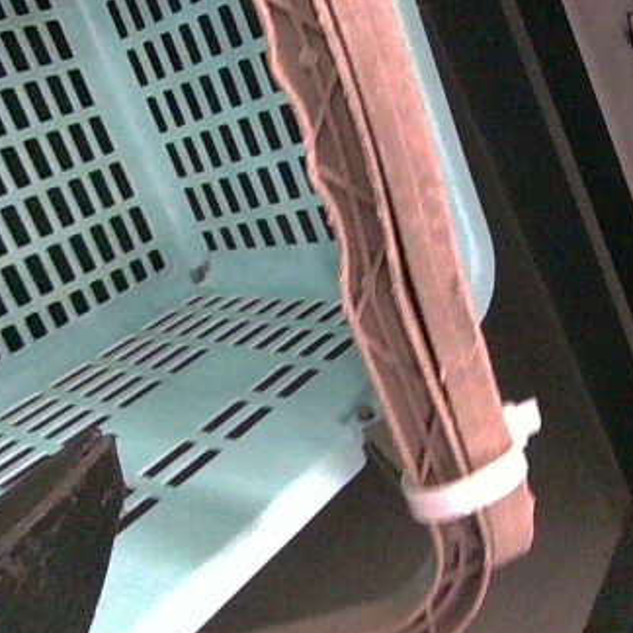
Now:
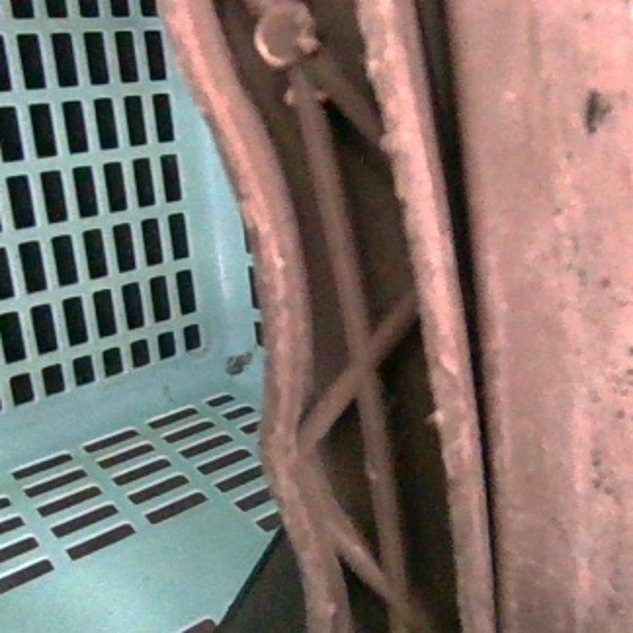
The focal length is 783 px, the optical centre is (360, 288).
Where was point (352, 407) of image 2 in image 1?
moved
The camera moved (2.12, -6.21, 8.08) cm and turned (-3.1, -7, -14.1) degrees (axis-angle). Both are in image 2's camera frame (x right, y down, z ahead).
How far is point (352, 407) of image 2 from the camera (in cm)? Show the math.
Match in image 1: it moved, so can't triangulate
Estimated depth ~ 7.7 cm
